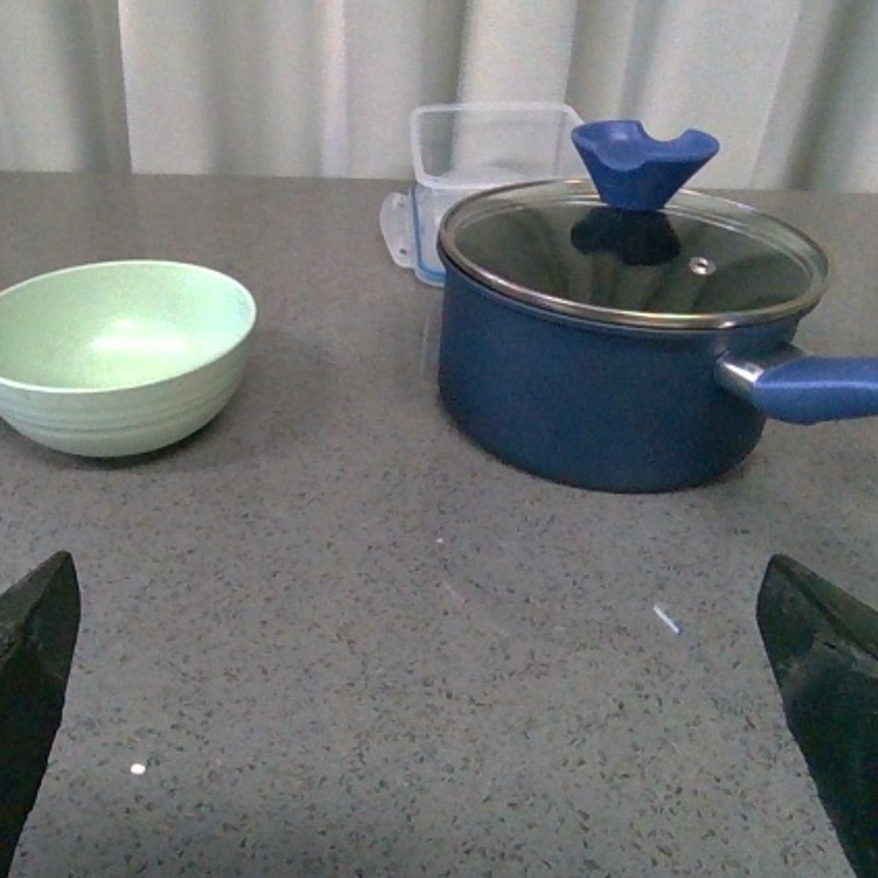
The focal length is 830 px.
<question>The gripper must shift which way to line up with the blue handle at (636, 171), left or right?</question>
<answer>Right</answer>
<question>Along the gripper's pointing direction, how far is the fingertip plane from the green bowl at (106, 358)?</question>
<answer>31 cm</answer>
<question>So is the green bowl left of the fingers, or right of them?</question>
<answer>Left</answer>
